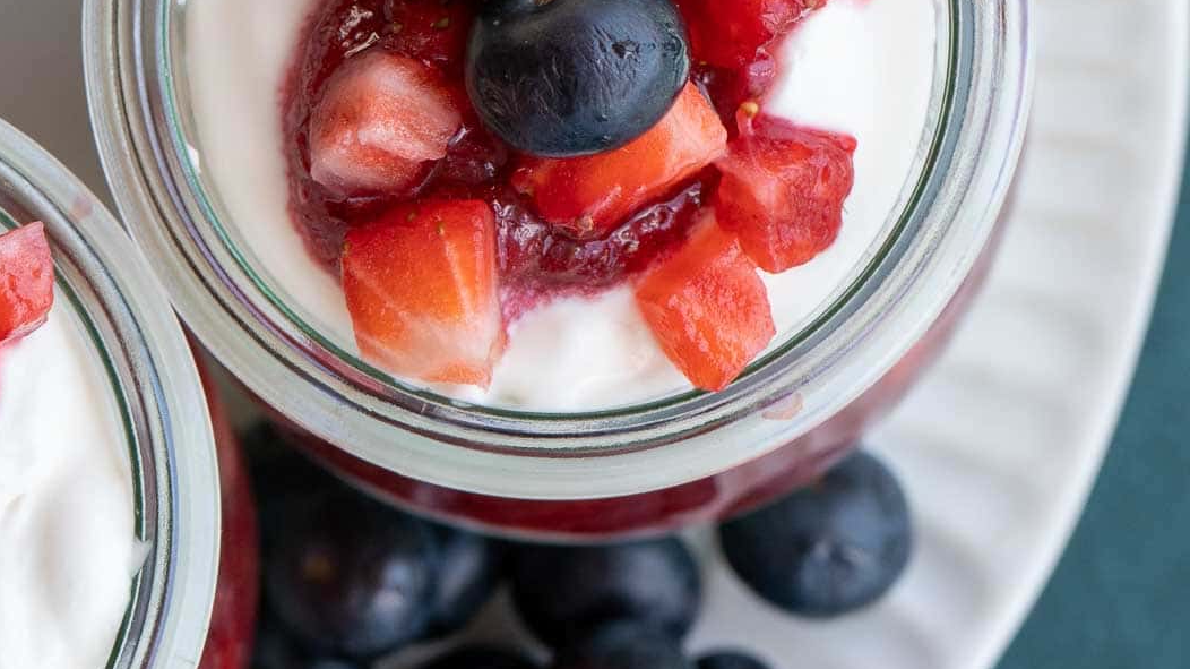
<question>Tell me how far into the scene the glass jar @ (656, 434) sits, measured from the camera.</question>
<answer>23.6 cm</answer>
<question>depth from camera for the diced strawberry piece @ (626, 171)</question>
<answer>21.9 cm</answer>
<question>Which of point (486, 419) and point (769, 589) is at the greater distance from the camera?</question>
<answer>point (769, 589)</answer>
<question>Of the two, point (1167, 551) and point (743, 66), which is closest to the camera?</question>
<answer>point (743, 66)</answer>
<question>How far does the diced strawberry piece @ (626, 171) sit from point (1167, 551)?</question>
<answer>12.6 cm</answer>
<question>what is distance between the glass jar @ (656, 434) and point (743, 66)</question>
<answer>3.1 cm</answer>
